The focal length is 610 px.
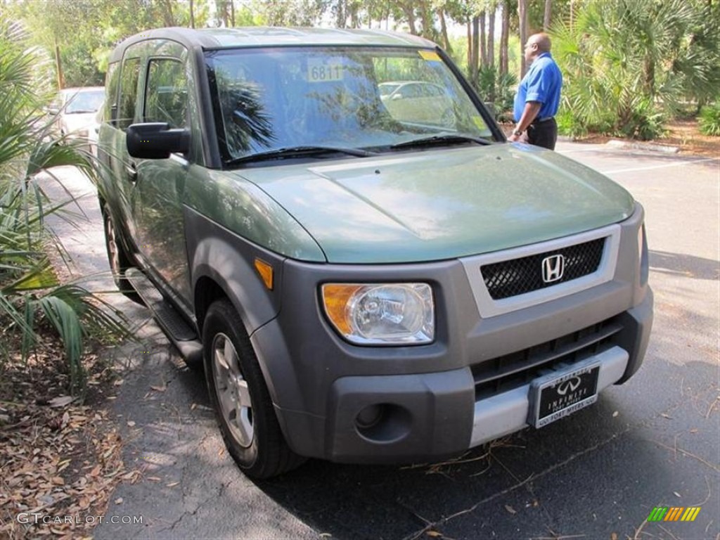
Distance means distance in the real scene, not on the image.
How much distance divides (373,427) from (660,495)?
1398 millimetres

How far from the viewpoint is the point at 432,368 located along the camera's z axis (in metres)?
2.15

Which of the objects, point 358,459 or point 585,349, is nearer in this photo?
point 358,459

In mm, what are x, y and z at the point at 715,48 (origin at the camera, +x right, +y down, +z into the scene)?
(8018, -5004, 13836)

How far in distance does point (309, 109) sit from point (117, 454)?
6.61ft

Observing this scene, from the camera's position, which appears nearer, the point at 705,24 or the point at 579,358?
the point at 579,358

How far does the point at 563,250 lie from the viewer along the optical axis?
2.43 metres

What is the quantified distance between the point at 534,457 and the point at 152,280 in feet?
8.94

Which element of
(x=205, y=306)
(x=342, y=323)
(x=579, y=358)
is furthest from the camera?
(x=205, y=306)

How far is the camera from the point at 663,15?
1315cm

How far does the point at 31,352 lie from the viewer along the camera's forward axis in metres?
3.75

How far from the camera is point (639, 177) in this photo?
33.7 ft

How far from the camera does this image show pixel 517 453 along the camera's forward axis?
2.99m

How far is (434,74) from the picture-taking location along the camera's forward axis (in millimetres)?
3859

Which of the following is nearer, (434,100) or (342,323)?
(342,323)

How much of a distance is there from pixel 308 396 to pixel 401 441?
0.37m

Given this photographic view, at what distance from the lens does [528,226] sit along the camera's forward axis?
2373 mm

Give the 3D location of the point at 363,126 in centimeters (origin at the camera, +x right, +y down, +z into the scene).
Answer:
(2, -76, 326)

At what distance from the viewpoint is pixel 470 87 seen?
3.98 m

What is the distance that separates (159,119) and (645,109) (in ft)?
45.2

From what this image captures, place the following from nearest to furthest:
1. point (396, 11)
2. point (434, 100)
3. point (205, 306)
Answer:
point (205, 306), point (434, 100), point (396, 11)

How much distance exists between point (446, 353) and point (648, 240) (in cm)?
528

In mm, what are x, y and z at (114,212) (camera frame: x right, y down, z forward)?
(-1942, -453, 4848)
